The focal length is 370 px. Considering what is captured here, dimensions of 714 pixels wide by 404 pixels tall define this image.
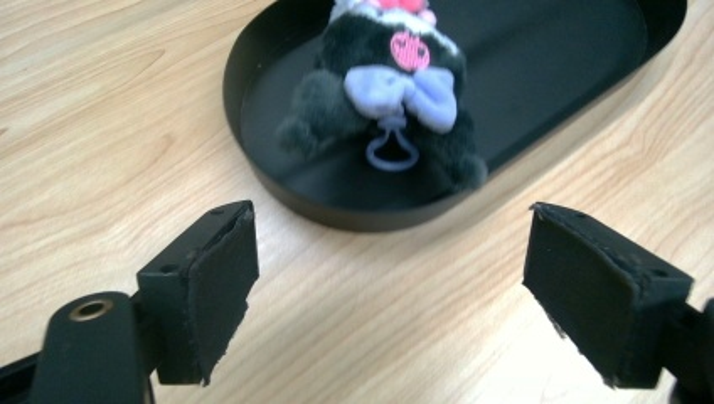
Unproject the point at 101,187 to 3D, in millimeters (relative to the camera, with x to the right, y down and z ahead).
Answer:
(-140, -8, 198)

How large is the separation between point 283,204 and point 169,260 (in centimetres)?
12.2

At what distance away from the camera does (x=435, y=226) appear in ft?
0.64

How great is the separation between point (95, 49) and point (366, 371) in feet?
0.84

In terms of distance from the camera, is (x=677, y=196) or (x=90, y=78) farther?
(x=90, y=78)

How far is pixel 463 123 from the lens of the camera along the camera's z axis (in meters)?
0.17

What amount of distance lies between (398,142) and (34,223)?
7.78 inches

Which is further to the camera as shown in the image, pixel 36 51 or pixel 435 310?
pixel 36 51

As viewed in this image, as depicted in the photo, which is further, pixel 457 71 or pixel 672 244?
pixel 672 244

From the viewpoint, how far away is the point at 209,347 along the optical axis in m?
0.08

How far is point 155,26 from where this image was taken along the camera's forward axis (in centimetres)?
24.2

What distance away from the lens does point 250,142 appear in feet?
0.68

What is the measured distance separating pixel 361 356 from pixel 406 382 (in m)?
0.02

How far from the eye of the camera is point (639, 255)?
0.199 feet

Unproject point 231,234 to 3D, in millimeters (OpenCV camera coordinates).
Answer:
(-29, 7, 84)

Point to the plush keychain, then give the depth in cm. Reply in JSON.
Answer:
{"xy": [383, 93], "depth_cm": 14.5}

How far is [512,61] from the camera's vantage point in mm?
234

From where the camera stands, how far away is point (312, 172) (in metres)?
0.20
